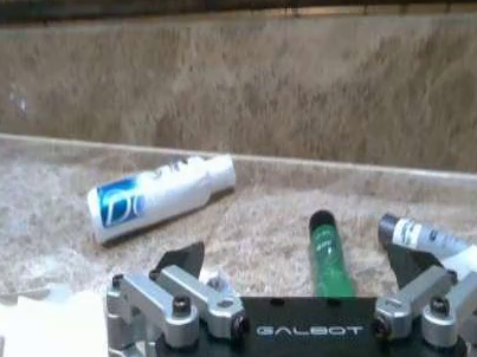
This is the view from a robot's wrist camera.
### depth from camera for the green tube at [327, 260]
It's roughly 27.8 cm from the lens.

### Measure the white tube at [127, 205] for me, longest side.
That's around 13.6 cm.

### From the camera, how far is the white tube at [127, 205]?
It's about 35.2 cm away.

